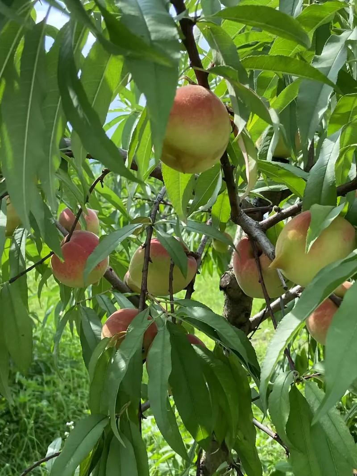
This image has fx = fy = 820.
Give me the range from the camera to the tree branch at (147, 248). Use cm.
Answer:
It's 84.0 cm away.
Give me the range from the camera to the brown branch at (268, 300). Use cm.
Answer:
It's 84.3 cm away.
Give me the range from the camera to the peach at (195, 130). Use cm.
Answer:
It's 64.8 cm away.
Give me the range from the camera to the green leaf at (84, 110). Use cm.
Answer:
It's 58.2 cm away.
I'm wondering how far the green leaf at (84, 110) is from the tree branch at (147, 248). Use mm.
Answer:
approx 279 mm
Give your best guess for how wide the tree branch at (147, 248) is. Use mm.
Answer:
Best guess: 6 mm.
